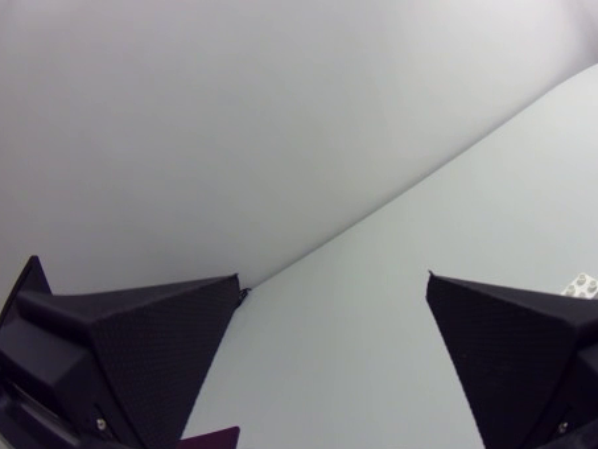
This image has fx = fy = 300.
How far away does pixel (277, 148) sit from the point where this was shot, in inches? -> I'd say 30.0 inches.
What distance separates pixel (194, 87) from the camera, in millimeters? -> I'd estimate 724 millimeters.
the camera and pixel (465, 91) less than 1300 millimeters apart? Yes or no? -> Yes.
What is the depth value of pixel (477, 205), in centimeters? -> Depth: 45.2 centimeters.
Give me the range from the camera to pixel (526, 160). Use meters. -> About 0.436 meters.
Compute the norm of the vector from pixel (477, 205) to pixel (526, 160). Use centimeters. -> Just about 14.7 centimeters.
